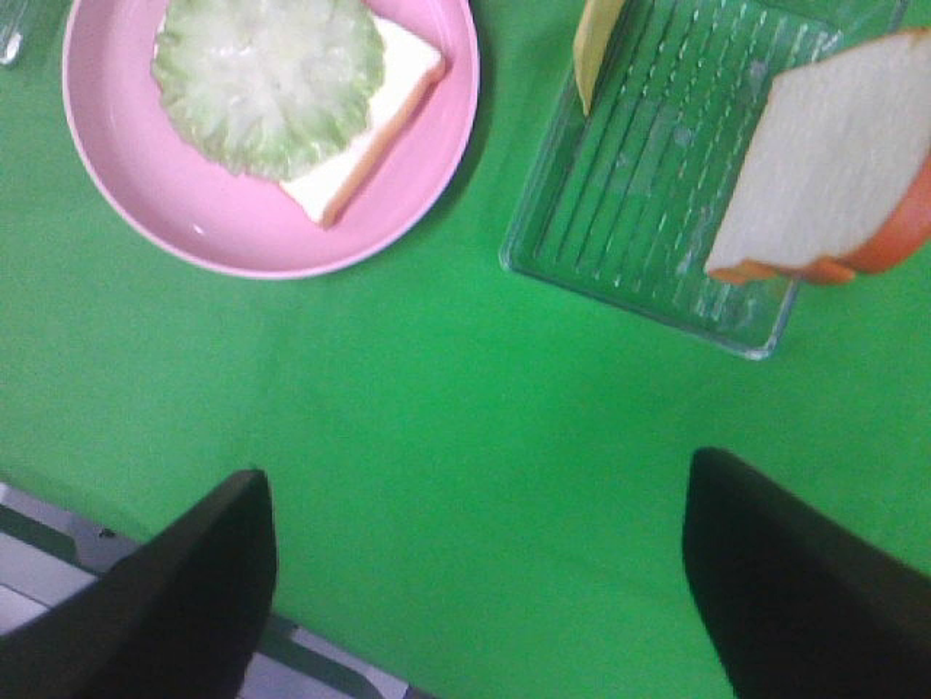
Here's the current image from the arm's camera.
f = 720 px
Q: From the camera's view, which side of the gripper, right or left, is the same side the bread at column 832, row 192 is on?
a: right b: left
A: a: right
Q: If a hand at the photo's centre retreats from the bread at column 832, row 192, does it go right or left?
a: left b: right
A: a: left
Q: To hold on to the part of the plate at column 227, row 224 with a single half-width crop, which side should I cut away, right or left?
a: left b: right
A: b: right
